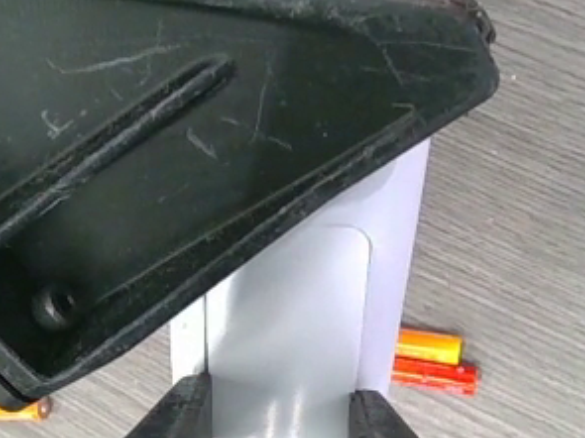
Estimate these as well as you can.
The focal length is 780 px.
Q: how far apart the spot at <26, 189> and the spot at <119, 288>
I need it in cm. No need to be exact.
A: 2
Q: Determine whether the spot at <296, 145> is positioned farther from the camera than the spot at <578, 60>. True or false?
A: False
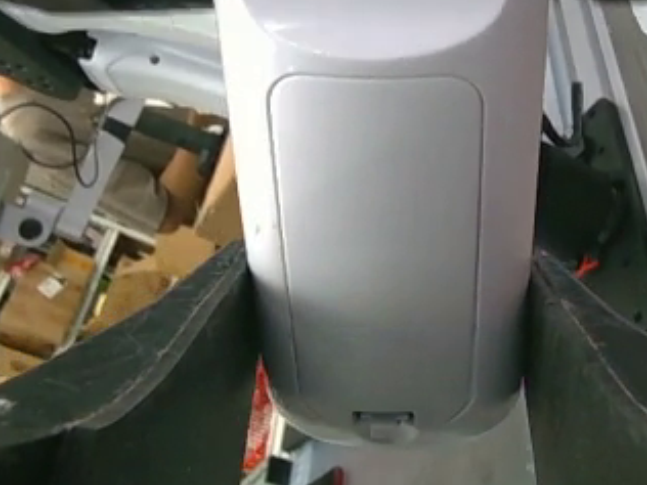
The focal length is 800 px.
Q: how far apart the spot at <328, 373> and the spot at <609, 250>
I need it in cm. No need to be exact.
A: 39
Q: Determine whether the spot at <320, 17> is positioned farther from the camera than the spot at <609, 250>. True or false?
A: False
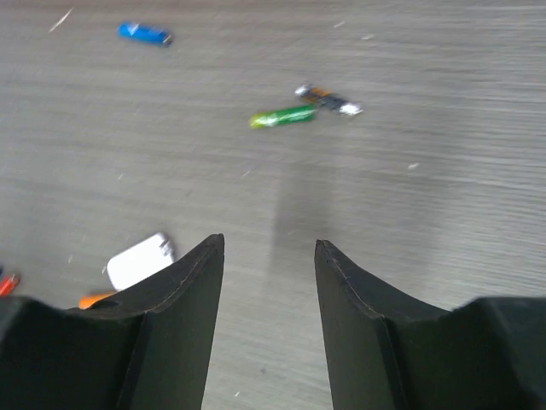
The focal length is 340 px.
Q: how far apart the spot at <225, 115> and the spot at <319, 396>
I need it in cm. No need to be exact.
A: 21
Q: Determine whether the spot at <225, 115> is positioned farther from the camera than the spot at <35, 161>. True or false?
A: False
